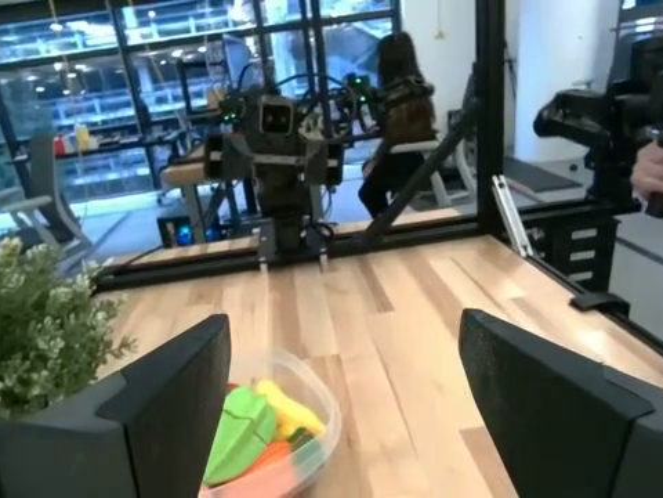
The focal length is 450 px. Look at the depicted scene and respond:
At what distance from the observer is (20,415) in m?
0.303

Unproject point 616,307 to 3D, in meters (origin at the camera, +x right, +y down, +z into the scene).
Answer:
(0.351, 0.073, 0.573)

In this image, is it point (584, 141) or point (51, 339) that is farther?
point (584, 141)

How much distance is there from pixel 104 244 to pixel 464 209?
3.076m

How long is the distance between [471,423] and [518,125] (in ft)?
14.610

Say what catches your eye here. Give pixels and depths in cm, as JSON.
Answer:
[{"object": "tupperware", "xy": [268, 414], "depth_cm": 36.0}]

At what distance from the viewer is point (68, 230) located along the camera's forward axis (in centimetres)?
256.6

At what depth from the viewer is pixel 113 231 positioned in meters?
3.527

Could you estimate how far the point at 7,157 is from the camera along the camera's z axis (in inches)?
150.83

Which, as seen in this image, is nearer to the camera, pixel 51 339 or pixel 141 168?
pixel 51 339

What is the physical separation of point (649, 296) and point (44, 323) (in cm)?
253.1

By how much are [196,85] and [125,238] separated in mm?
1515

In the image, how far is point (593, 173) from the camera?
0.878 meters

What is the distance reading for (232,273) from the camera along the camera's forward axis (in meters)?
0.800

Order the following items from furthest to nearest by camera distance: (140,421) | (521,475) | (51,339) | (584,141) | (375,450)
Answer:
(584,141) > (375,450) > (51,339) > (521,475) > (140,421)

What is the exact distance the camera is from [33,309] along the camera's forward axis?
338 mm

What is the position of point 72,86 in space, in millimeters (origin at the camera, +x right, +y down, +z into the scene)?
(-2265, -1420, 3749)

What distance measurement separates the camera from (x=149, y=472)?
63 millimetres
